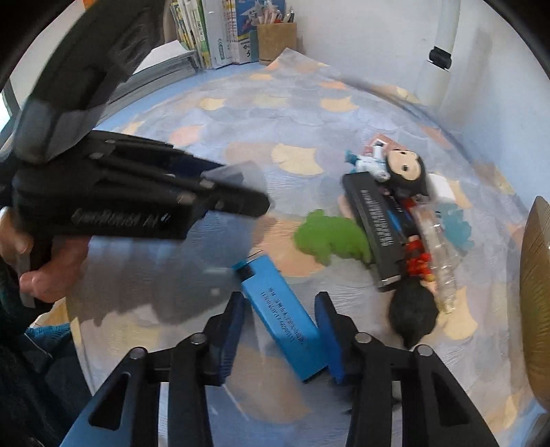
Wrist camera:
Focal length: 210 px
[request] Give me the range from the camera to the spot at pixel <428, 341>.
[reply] Around 4.1 inches
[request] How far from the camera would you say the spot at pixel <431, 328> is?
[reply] Around 3.5 inches
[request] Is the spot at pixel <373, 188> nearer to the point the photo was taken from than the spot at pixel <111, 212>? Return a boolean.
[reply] False
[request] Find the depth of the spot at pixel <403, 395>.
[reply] Around 2.2 inches
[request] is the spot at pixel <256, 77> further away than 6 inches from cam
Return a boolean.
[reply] True
